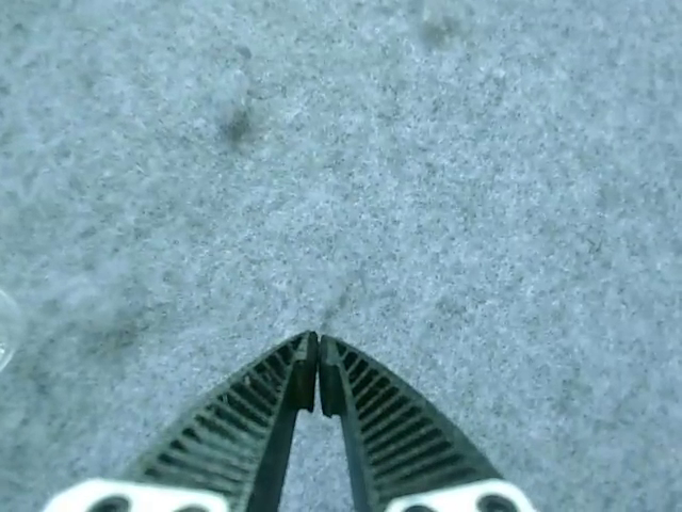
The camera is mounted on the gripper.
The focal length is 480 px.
From the camera, how far is the surface at (237, 460)?
Options: 5in | 3in | 2in
Answer: 3in
The surface at (480, 267): less than 13in from camera?
Options: Yes | No
Answer: Yes
Distance between the surface at (70, 85) and the surface at (169, 157) please
Options: 17in | 4in | 8in | 2in
Answer: 2in
Please report the distance between the lens and the surface at (603, 54).
Options: 2in | 8in | 4in
Answer: 8in
What's the depth of the surface at (637, 91) in this frame?
Options: 4in | 8in | 17in
Answer: 8in
how far is the surface at (637, 91) from the surface at (424, 393) in real life
Options: 3in | 6in
Answer: 6in
How far off is the surface at (70, 85) from whoever took this picture?
Options: 7in | 4in
Answer: 7in
